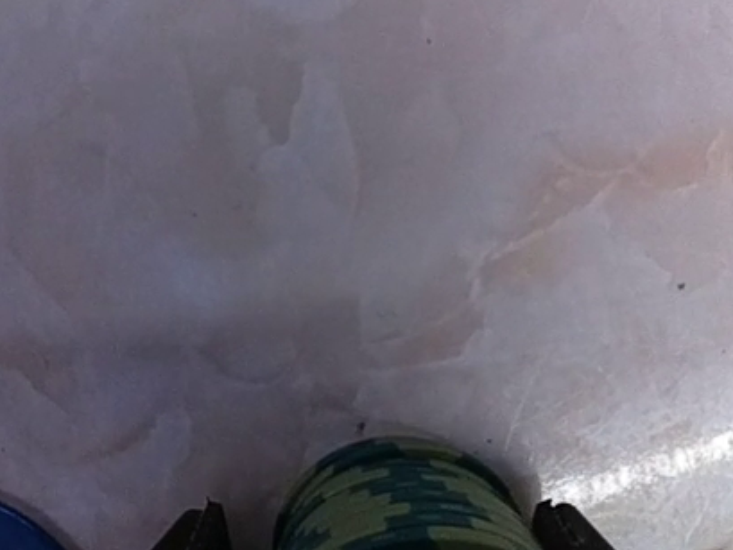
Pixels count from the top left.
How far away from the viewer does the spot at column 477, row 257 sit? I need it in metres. 0.100 metres
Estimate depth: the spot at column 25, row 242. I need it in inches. 3.8 inches
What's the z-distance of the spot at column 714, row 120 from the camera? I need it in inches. 4.0 inches
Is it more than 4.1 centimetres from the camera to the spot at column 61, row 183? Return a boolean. True
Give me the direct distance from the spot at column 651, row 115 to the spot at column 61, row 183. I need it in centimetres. 10.1 centimetres
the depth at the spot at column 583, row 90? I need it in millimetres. 99 millimetres
